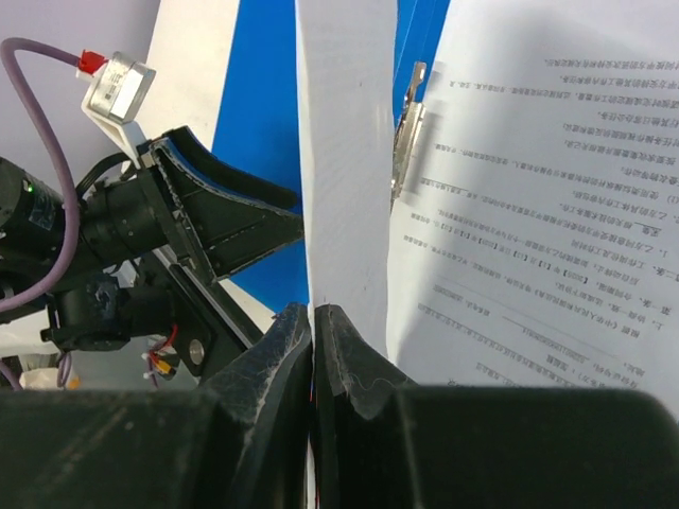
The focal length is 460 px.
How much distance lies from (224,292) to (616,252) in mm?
391

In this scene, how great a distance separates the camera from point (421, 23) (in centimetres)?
34.5

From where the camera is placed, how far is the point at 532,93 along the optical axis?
292mm

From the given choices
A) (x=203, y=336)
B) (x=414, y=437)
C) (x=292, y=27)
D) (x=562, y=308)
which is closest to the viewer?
(x=414, y=437)

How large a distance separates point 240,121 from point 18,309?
0.918ft

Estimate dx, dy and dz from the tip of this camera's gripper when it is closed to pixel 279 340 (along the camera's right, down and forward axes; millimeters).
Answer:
(-5, 2, -45)

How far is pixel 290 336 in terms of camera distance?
108 mm

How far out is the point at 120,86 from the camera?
0.300 metres

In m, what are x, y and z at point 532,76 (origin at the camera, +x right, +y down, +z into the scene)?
(0.120, -0.111, 0.292)

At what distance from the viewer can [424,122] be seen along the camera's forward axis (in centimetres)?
34.3

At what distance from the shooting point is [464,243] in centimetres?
32.3

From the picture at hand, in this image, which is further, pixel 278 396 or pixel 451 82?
pixel 451 82

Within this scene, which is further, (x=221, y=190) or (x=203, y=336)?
(x=203, y=336)

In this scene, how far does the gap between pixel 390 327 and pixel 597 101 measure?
0.205 meters

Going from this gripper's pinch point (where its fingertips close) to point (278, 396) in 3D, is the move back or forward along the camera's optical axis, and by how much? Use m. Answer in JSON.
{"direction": "back", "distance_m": 0.074}

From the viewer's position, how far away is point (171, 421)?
35 millimetres

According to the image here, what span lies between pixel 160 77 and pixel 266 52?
23.4 cm

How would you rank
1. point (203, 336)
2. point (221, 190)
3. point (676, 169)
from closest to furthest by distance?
1. point (676, 169)
2. point (221, 190)
3. point (203, 336)

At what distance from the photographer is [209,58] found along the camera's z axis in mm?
538

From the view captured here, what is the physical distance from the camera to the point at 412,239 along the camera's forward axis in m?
0.351

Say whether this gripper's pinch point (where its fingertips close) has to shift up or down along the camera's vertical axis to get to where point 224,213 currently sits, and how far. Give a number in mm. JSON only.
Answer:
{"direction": "up", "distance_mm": 46}

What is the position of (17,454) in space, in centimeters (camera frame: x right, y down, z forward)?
(-2.2, 1.4, 3.0)

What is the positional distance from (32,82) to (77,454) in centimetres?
74.4

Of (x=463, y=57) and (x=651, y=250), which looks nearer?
(x=651, y=250)

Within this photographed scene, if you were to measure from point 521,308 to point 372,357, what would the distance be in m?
0.231

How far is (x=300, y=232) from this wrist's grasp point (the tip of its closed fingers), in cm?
18.9

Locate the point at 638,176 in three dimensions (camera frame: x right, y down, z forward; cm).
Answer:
(16.3, -4.2, 25.5)
